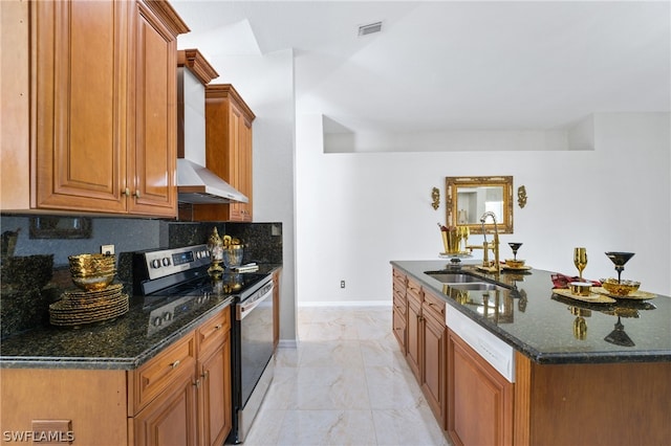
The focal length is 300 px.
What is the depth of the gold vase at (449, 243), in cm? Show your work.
Edge pixels: (450, 229), (450, 254)
Physical span ≈ 22.4 cm
Apparent span = 254 − 229 = 25 px
Depth = focal length × physical span / apparent span = 300 × 22.4 / 25 = 268.8 cm
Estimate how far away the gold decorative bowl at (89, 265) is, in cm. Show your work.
Edge pixels: (69, 267), (116, 263)
Physical span ≈ 19.0 cm
Apparent span = √((116 − 69)² + (267 − 263)²) = 47 px
Depth = focal length × physical span / apparent span = 300 × 19.0 / 47 = 121.3 cm
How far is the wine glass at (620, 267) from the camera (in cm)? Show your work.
Edge pixels: (619, 251), (619, 283)
Physical span ≈ 15.4 cm
Apparent span = 283 − 251 = 32 px
Depth = focal length × physical span / apparent span = 300 × 15.4 / 32 = 144.4 cm
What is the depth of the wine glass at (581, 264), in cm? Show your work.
Edge pixels: (580, 247), (580, 279)
Physical span ≈ 18.1 cm
Apparent span = 279 − 247 = 32 px
Depth = focal length × physical span / apparent span = 300 × 18.1 / 32 = 169.7 cm
